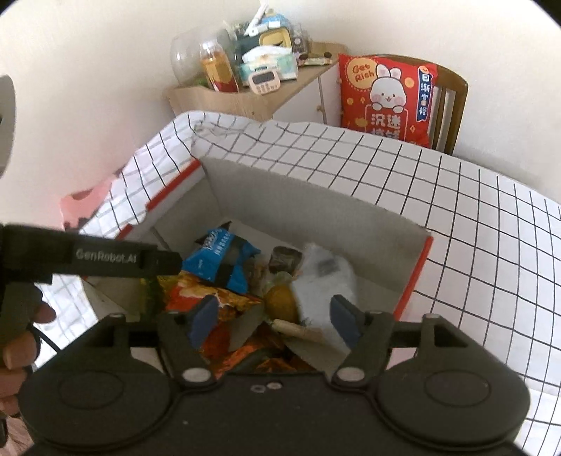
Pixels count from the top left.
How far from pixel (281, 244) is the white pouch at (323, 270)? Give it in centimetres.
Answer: 7.9 centimetres
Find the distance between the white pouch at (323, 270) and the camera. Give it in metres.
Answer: 0.260 metres
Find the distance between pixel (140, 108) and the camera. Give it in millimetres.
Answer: 568 millimetres
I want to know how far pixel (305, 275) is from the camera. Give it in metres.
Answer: 0.259 metres
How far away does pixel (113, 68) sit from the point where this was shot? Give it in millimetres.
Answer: 449 millimetres
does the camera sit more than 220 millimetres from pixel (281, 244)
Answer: Yes
